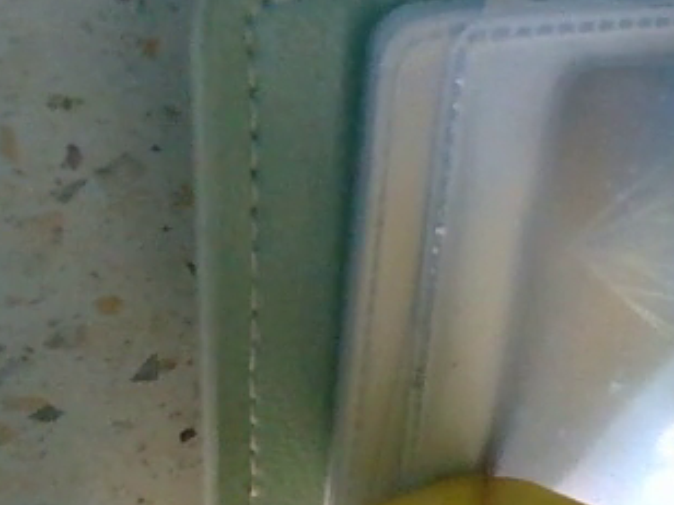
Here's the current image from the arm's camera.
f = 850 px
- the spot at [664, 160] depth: 3.2 inches.
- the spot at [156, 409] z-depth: 3.2 inches.
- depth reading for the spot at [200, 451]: 3.3 inches.
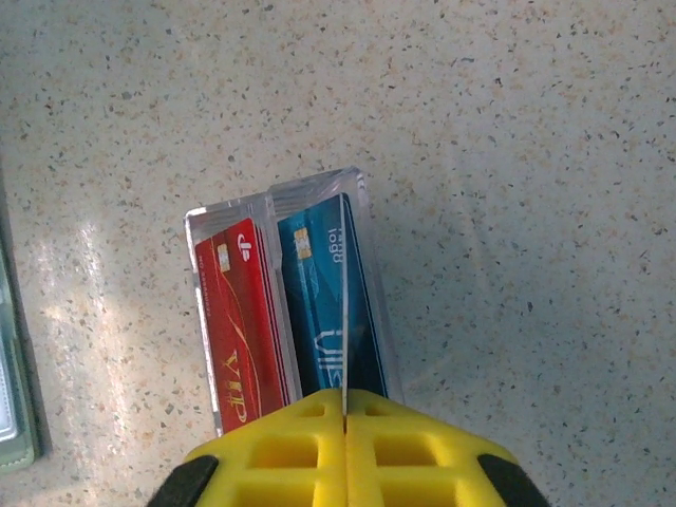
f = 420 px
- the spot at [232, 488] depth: 2.2 inches.
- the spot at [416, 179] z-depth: 7.8 inches.
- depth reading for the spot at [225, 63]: 8.1 inches.
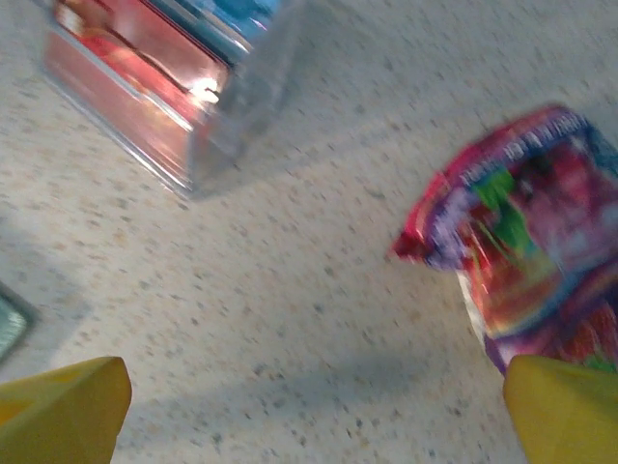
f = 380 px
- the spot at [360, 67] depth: 7.9 inches.
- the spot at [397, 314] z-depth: 6.7 inches.
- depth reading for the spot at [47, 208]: 6.7 inches.
